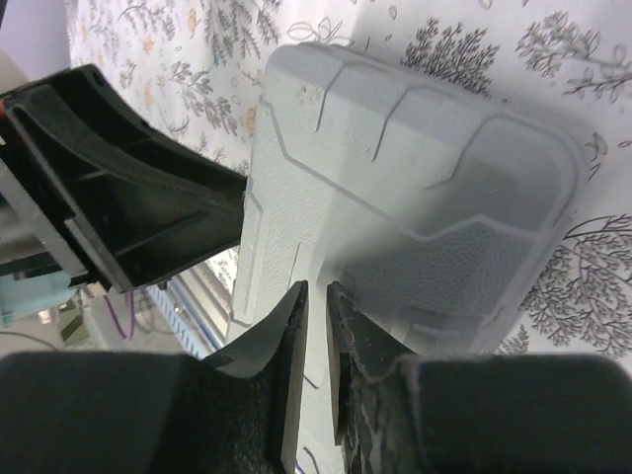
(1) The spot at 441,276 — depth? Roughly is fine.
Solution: ~12 centimeters.
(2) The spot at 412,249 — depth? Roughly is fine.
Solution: ~12 centimeters.
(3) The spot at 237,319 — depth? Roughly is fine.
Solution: ~20 centimeters.
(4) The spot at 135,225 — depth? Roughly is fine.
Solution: ~19 centimeters.
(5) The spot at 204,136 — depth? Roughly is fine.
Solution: ~30 centimeters.
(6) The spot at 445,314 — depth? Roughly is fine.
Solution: ~12 centimeters.
